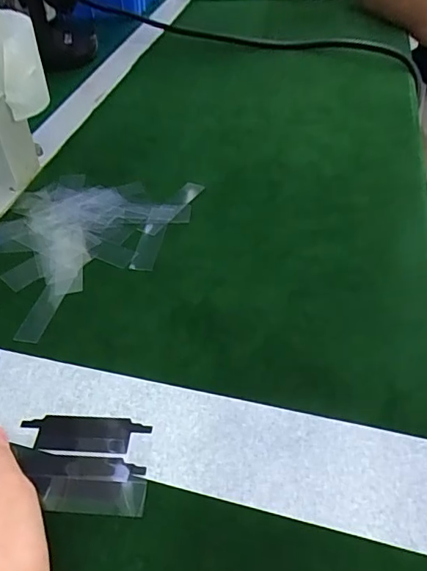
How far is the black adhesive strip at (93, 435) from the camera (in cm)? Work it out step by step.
Endpoints: (20, 426), (151, 431)
Real size ≈ 6.3 cm
Size in the image = √((151 - 20)² + (431 - 426)²) = 131 px
Focal length ≈ 490 px
Distance from the camera = focal length × real size / size in the image = 490 × 6.3 / 131 = 23.6 cm
